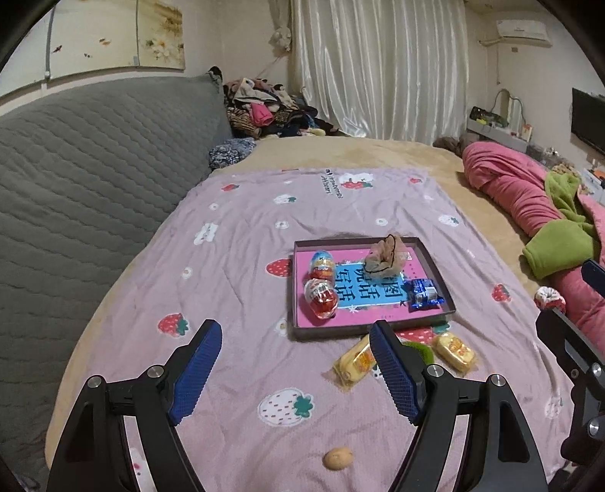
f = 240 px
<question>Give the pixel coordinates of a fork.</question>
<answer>no fork visible</answer>
